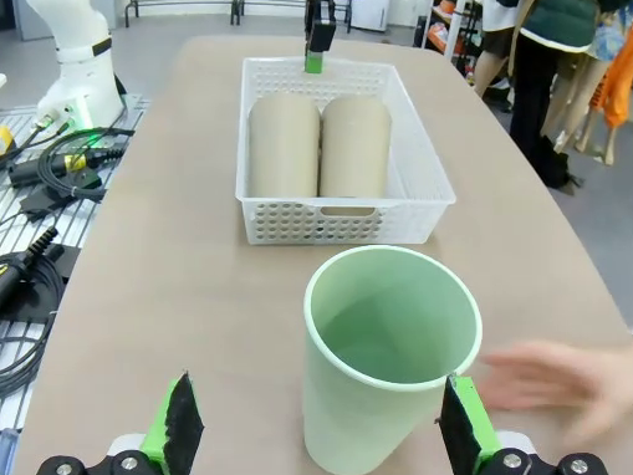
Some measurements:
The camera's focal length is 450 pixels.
I need to know which of the mint-green cup at 388,358 and the spot at pixel 575,301 is farther from the camera. spot at pixel 575,301
I need to know which of the spot at pixel 546,333 and the spot at pixel 105,175 is farther from the camera. spot at pixel 105,175
I need to know which of the basket at 346,220 and the spot at pixel 404,20 is farther from the camera. spot at pixel 404,20
I need to know which of the spot at pixel 271,27 and the spot at pixel 499,369 is farther from the camera. spot at pixel 271,27
How long would a straight line from the basket at 346,220 to the mint-green cup at 388,358 be in inches? Digits only. 7.7
What's the straight distance from the spot at pixel 271,27 over to the spot at pixel 466,70 in inches? Digits only. 61.9
Estimate how far from the lens the spot at pixel 466,70 is. Answer in inches. Digits only. 107.2
